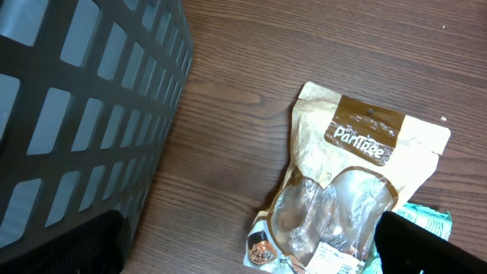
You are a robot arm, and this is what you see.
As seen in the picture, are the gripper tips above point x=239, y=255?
Yes.
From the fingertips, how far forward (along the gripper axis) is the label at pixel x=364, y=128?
16.9 centimeters or so.
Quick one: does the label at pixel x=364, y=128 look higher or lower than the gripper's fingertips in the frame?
In the frame, the label at pixel x=364, y=128 appears higher than the gripper's fingertips.
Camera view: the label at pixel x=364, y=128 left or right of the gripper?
Right, no doubt.
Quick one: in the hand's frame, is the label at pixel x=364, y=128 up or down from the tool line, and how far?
The gripper should go 3.4 centimeters down.
